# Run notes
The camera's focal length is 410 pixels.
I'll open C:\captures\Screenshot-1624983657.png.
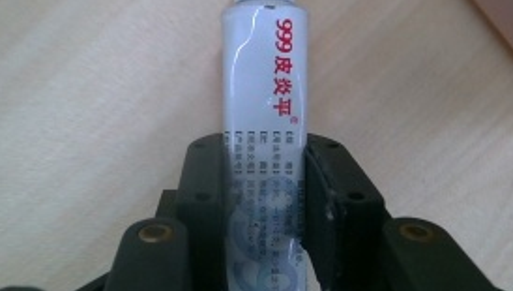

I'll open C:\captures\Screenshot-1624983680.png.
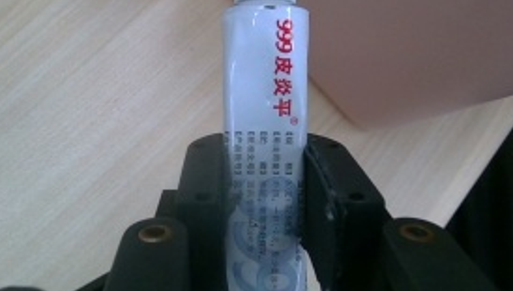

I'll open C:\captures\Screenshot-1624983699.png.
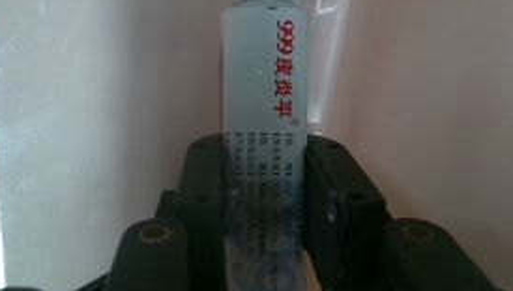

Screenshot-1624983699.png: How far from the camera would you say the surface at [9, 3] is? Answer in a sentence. Its depth is about 4.1 inches.
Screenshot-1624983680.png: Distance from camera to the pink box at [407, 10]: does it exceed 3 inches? Yes.
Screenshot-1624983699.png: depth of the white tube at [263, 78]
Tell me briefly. Estimated at 3.8 inches.
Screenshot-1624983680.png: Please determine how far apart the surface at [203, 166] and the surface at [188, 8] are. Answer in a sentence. It comes to 5.4 inches.
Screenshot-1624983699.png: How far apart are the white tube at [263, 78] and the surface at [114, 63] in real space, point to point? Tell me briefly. About 1.9 inches.
